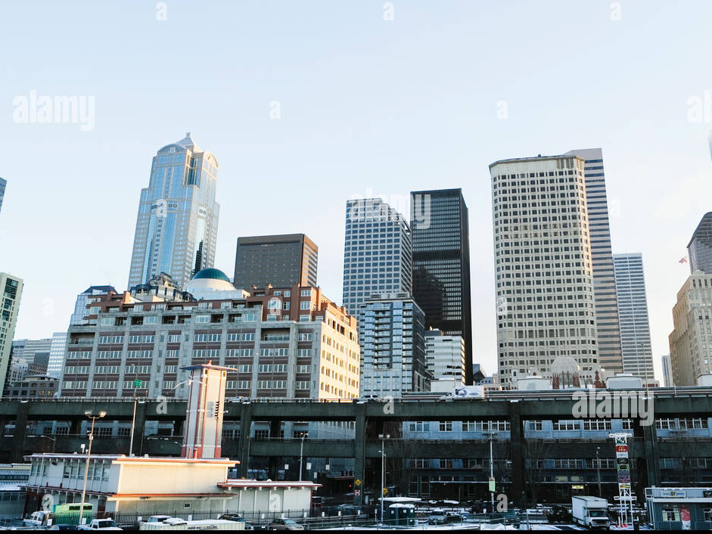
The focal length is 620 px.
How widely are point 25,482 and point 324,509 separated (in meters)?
29.9

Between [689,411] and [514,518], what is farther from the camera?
[689,411]

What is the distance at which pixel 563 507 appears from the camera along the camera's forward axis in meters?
74.1

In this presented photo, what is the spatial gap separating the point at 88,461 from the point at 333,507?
85.6ft

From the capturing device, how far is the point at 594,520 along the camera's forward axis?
5202cm

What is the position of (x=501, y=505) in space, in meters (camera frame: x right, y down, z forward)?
(17.52, 28.50, 75.15)

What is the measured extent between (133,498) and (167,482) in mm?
2975

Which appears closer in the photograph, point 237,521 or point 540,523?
point 237,521

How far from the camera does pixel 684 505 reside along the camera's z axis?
1787 inches

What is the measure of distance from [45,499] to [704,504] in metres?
53.2

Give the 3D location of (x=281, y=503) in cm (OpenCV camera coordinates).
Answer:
(-634, 2041, 5542)

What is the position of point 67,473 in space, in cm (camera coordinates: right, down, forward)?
(-2524, 1800, 5709)

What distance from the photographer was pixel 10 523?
169ft

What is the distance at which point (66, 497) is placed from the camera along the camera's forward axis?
56108mm

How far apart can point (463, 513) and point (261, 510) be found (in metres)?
22.5

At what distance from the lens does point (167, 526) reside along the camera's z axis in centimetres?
3584

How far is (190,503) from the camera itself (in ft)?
169

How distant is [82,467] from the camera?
182ft

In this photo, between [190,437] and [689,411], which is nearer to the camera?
[190,437]

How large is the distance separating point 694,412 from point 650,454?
7617 mm
